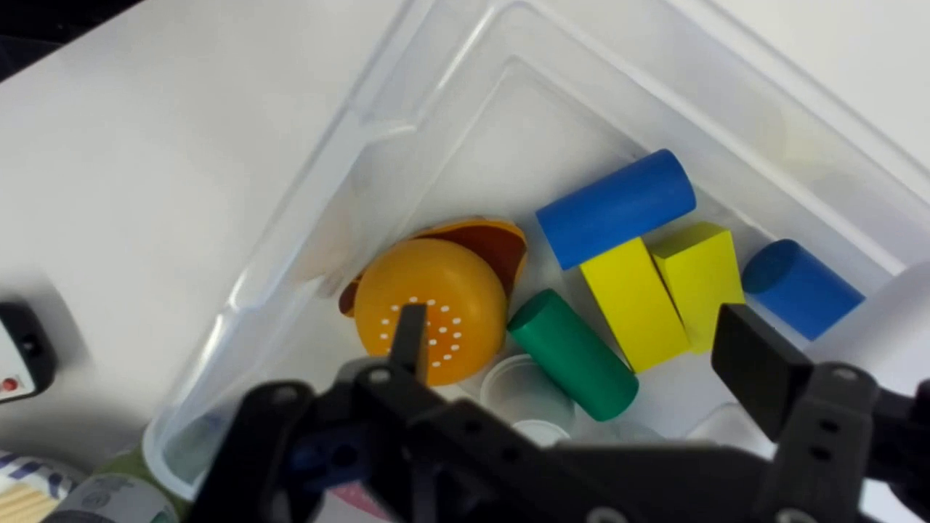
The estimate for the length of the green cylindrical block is 6.5 cm.
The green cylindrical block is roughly 2.8 cm across.
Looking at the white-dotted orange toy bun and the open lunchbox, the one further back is the white-dotted orange toy bun.
